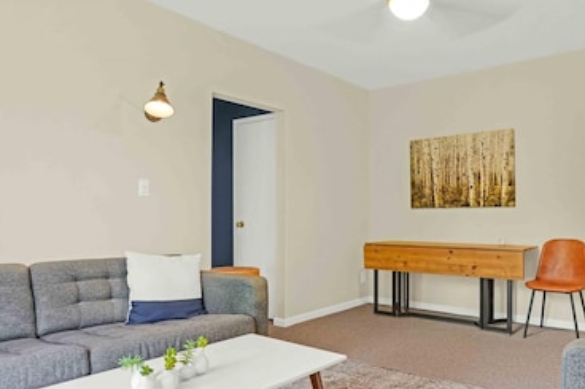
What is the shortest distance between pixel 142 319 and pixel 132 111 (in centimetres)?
140

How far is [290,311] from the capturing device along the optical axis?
420 centimetres

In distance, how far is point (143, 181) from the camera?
326cm

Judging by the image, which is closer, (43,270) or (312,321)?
(43,270)

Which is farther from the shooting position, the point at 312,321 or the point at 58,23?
the point at 312,321

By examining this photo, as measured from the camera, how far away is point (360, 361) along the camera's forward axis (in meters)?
3.05

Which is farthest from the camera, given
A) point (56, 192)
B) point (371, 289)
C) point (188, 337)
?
point (371, 289)

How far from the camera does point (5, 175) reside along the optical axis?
272 cm

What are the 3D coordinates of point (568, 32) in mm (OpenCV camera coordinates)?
(2173, -1278, 3289)

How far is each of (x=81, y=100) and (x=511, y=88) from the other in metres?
3.56

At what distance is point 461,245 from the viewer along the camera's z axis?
4.05 metres

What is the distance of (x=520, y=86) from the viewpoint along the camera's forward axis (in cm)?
401

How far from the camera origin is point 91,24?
10.0 feet

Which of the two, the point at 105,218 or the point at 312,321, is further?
the point at 312,321

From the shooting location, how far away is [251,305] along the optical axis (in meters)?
2.79

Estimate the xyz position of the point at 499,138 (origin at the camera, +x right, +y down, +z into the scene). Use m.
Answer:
(2.01, -0.54, 4.11)

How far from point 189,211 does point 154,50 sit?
46.0 inches

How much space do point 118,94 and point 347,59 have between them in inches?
80.8

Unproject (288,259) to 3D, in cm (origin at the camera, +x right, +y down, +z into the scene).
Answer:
(-1, 61, 422)

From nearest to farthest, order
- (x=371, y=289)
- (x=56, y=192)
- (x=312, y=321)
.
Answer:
(x=56, y=192) < (x=312, y=321) < (x=371, y=289)

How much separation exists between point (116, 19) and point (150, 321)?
1.96 metres

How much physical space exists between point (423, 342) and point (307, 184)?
6.04 ft

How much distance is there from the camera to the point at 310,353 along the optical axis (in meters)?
1.96
